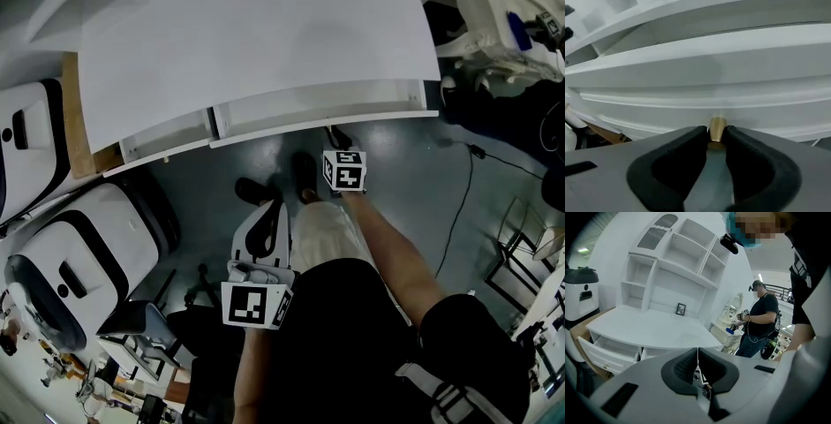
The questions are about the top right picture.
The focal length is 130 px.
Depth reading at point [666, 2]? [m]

Around 0.124 metres.

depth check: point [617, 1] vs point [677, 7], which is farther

Point [617, 1].

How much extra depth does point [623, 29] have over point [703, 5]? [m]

Around 0.053 metres.

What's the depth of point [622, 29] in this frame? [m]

Around 0.170 metres.

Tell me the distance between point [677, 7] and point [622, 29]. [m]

Around 0.108 metres.

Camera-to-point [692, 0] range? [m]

Around 0.114 metres.

